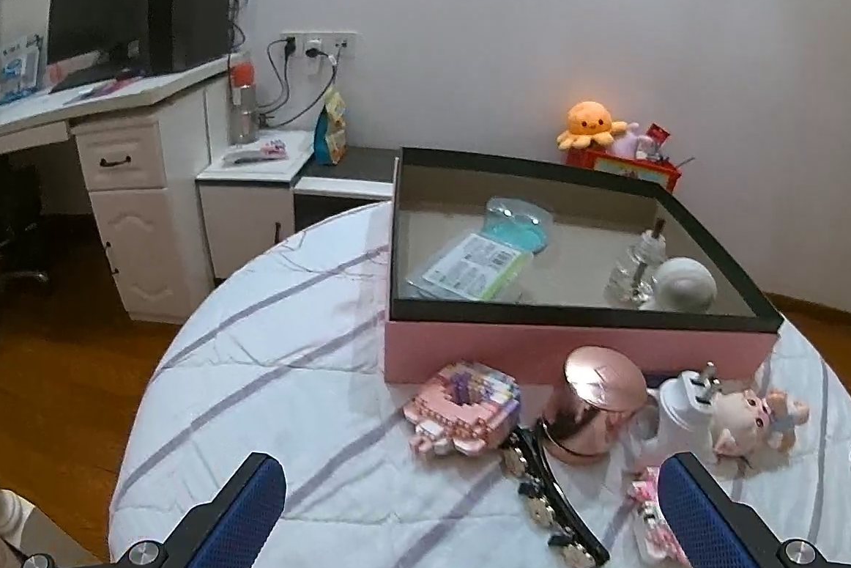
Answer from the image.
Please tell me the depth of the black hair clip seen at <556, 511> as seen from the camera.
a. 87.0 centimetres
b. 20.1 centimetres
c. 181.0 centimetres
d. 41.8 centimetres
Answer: b
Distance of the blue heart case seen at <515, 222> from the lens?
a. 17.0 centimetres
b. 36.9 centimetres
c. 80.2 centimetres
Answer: b
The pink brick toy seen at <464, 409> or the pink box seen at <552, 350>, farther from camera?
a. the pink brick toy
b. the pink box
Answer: b
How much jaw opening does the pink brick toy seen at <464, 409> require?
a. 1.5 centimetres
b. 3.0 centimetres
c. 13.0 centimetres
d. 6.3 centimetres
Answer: d
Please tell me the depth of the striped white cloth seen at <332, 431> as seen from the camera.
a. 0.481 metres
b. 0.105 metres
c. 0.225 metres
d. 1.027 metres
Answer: c
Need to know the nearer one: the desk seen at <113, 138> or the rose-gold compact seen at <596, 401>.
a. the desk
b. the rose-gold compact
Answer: b
